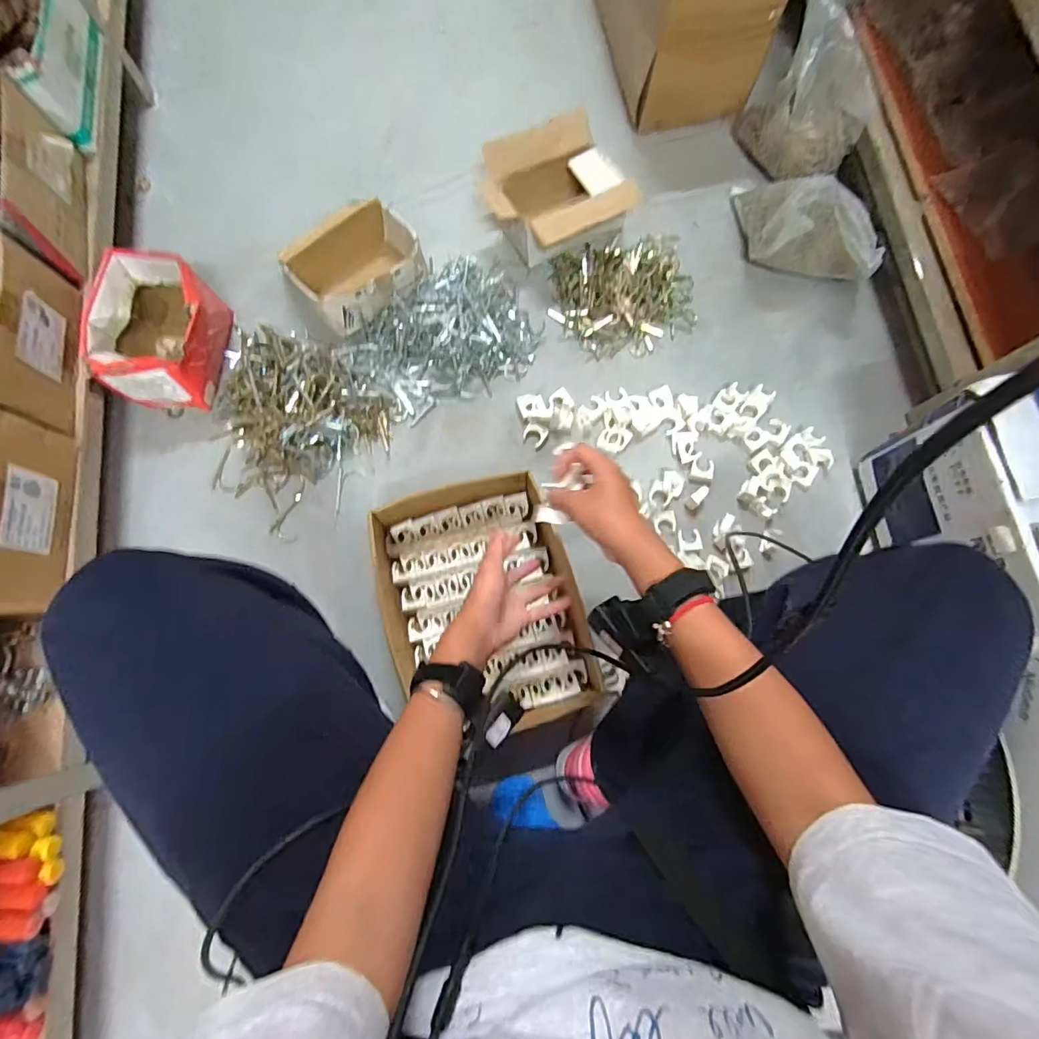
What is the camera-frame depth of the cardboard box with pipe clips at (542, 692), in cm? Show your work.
Opposite edges: (460, 482), (526, 729)
True span across the view ≈ 33.1 cm
Apparent span = sqrt((526 - 460)^2 + (729 - 482)^2) = 256 px
Focal length ≈ 520 px
Distance from the camera = focal length * true span / apparent span = 520 * 33.1 / 256 = 67.2 cm
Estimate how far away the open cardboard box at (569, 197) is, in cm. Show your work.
Opposite edges: (487, 214), (615, 166)
True span across the view ≈ 21.8 cm
Apparent span = sqrt((615 - 487)^2 + (214 - 166)^2) = 137 px
Distance from the camera = focal length * true span / apparent span = 520 * 21.8 / 137 = 82.7 cm
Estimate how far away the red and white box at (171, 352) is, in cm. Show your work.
Opposite edges: (158, 252), (158, 409)
True span across the view ≈ 22.9 cm
Apparent span = 409 - 252 = 157 px
Distance from the camera = focal length * true span / apparent span = 520 * 22.9 / 157 = 75.8 cm
